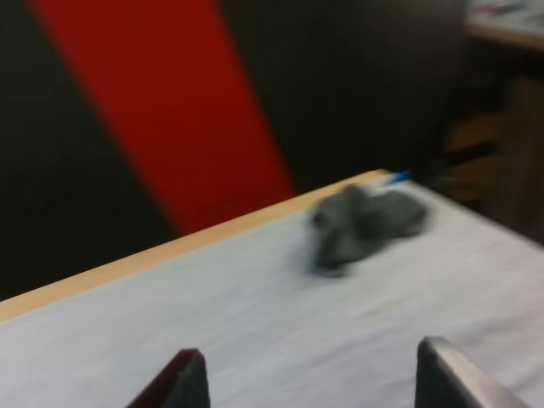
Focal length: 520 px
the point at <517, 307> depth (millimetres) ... 615
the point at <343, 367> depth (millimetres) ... 554
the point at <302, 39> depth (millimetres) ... 1042
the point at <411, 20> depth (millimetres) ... 1151
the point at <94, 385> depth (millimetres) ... 551
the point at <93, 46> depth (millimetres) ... 848
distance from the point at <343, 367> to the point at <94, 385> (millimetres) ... 264
